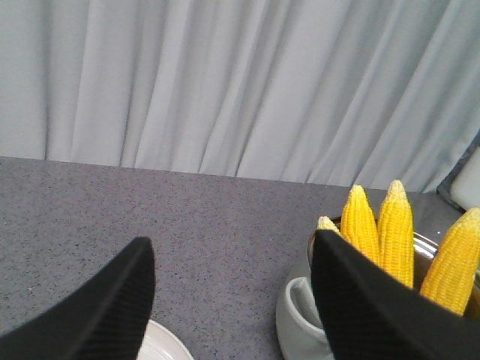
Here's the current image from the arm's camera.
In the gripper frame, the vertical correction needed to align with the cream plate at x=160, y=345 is 26 centimeters down.
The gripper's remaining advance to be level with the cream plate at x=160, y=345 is 21 centimeters.
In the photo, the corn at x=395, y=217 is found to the right of the gripper.
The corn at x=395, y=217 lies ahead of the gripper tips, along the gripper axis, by 32 centimeters.
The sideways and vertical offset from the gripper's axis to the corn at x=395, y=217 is 22 centimeters right and 17 centimeters down.
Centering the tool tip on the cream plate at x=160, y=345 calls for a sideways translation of 7 centimeters left.
